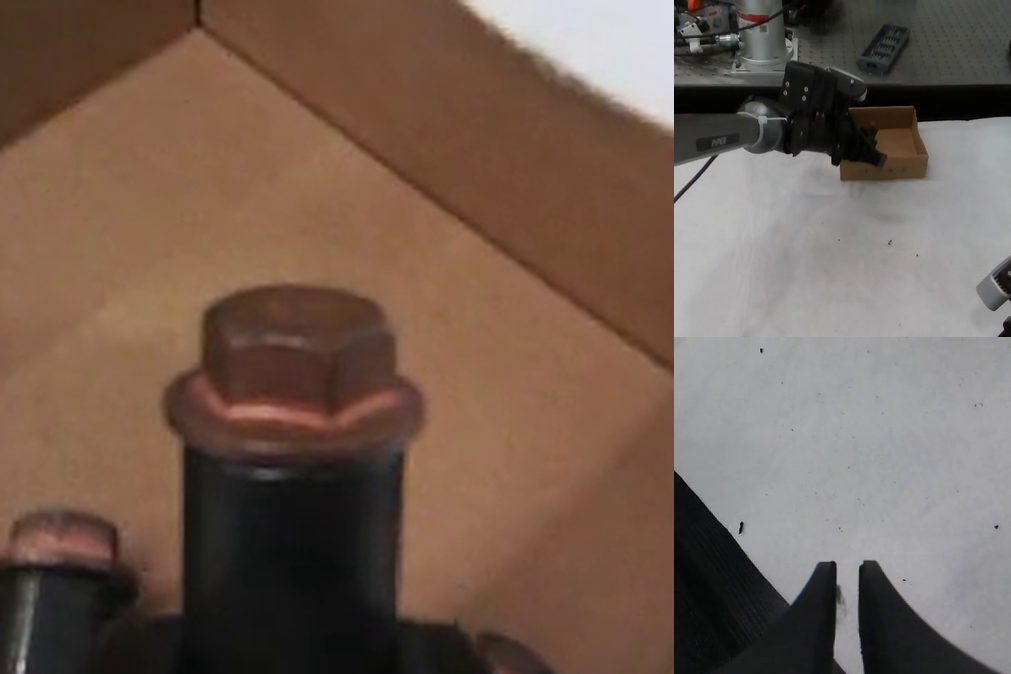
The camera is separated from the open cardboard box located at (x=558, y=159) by 7.8 inches.
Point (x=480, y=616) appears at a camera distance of 7.4 inches.
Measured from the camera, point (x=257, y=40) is 9.1 inches away.
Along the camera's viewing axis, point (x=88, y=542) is 6.9 inches out.
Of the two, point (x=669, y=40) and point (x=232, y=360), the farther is point (x=669, y=40).
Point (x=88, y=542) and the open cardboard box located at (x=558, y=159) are 3.3 inches apart.
